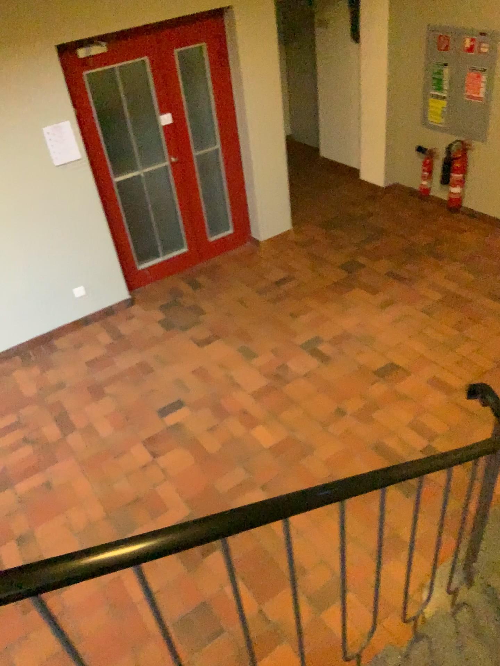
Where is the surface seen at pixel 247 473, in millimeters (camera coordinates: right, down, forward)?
(-9, 920, 3465)

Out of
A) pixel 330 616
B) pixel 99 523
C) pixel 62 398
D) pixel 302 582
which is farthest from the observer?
pixel 62 398

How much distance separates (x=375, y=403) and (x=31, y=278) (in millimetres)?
2899

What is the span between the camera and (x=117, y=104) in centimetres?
464

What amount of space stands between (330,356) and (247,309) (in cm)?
100

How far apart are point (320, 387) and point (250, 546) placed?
4.32 feet

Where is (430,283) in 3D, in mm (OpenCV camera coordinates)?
(1617, -378, 4977)

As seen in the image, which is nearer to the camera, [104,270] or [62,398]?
[62,398]

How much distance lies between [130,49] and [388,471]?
13.7ft

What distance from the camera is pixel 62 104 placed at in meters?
4.08

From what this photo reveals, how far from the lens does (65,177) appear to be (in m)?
4.34

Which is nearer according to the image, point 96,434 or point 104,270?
point 96,434

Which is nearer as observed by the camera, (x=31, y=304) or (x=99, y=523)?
(x=99, y=523)

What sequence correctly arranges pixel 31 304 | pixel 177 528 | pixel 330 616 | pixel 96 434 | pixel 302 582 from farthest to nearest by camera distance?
1. pixel 31 304
2. pixel 96 434
3. pixel 302 582
4. pixel 330 616
5. pixel 177 528

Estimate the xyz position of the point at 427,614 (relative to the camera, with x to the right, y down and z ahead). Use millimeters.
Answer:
(724, 1172, 2262)

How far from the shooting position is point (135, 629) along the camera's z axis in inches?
108

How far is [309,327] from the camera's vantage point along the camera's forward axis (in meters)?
4.59

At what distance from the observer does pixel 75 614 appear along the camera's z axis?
2.85 meters

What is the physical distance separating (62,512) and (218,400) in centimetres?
127

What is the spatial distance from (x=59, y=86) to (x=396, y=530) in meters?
3.72

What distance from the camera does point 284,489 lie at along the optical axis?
11.1 feet

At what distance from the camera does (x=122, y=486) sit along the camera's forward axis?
3.50 metres

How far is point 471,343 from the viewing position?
420cm
